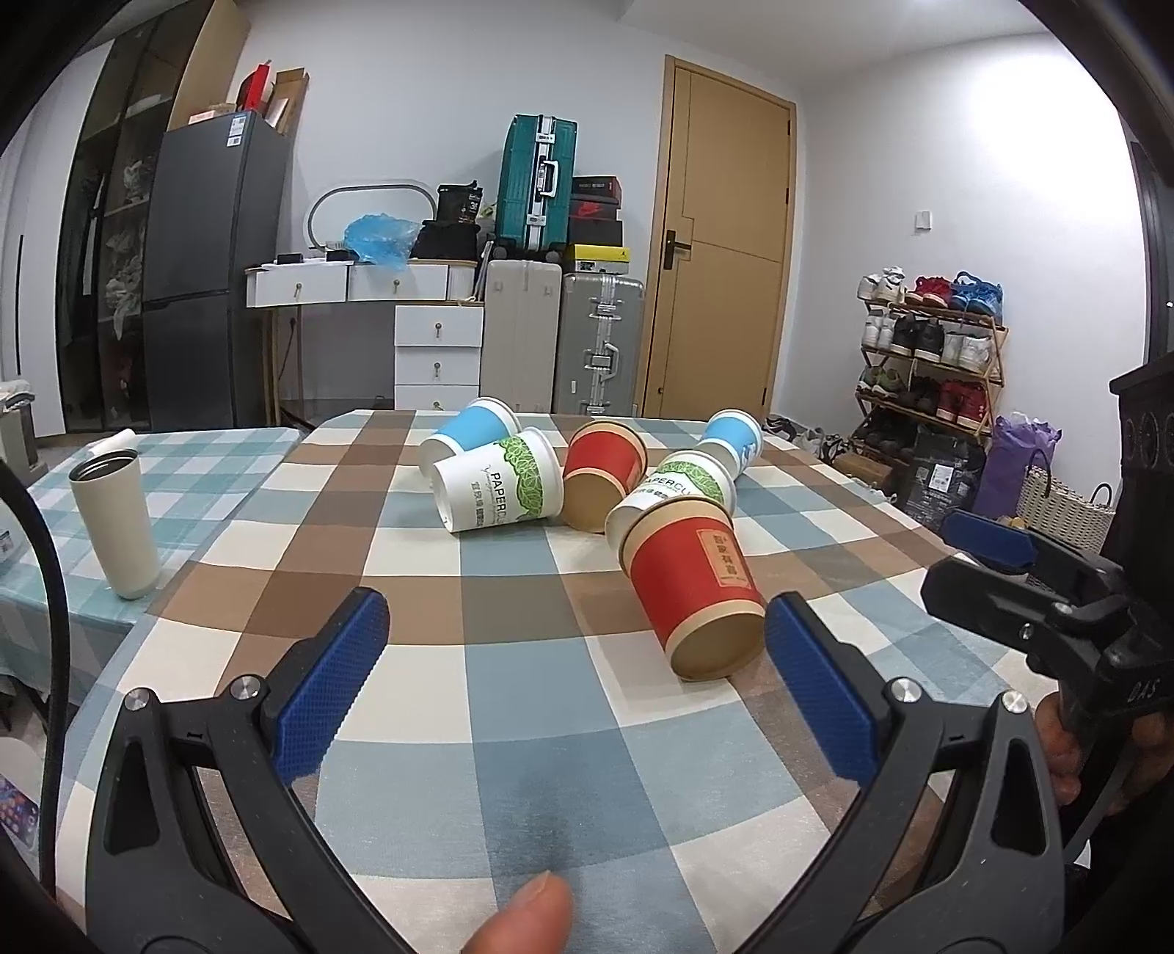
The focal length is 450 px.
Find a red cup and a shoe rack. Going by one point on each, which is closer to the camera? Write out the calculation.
Red cup: pixel (682, 561), depth ≈ 24.4 cm
Shoe rack: pixel (915, 365), depth ≈ 156.8 cm
Compare the depths: 24.4 < 156.8
Closer: red cup
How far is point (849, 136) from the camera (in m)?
1.921
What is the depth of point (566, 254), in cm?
186.3
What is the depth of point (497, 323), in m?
1.768
